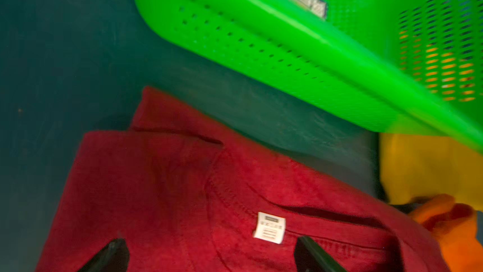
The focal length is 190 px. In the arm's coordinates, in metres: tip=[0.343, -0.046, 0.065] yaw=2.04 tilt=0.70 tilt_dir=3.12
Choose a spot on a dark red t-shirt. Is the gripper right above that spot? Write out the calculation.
Dark red t-shirt: at (171, 184)
Going straight down, the gripper lands at: (191, 208)
Error right in the picture ≈ -0.013 m
Error up in the picture ≈ 0.016 m
Picture right, in the arm's axes = (cos(yaw), sin(yaw)) = (cos(2.04), sin(2.04)) = (-0.452, 0.892)
Picture up, in the arm's axes = (-sin(yaw), cos(yaw)) = (-0.892, -0.452)
Move = error right × picture right + error up × picture up = -0.013 × (-0.452, 0.892) + 0.016 × (-0.892, -0.452) = (-0.008, -0.019) m
Target = tip + move = (0.343, -0.046) + (-0.008, -0.019) = (0.335, -0.065) m
Distance to move = √((-0.008)² + (-0.019)²) = 0.021 m
Lined up (within 0.02 m)? 0.021 ≥ 0.02, so no
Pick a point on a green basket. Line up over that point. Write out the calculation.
Green basket: at (356, 46)
Going straight down, the gripper lands at: (191, 208)
Error right in the picture ≈ 0.069 m
Error up in the picture ≈ 0.090 m
Picture right, in the arm's axes = (cos(yaw), sin(yaw)) = (cos(2.04), sin(2.04)) = (-0.452, 0.892)
Picture up, in the arm's axes = (-sin(yaw), cos(yaw)) = (-0.892, -0.452)
Move = error right × picture right + error up × picture up = 0.069 × (-0.452, 0.892) + 0.090 × (-0.892, -0.452) = (-0.111, 0.021) m
Target = tip + move = (0.343, -0.046) + (-0.111, 0.021) = (0.232, -0.025) m
Distance to move = √((-0.111)² + 0.021²) = 0.113 m
Lined up before the move (within 0.02 m)? 0.113 ≥ 0.02, so no
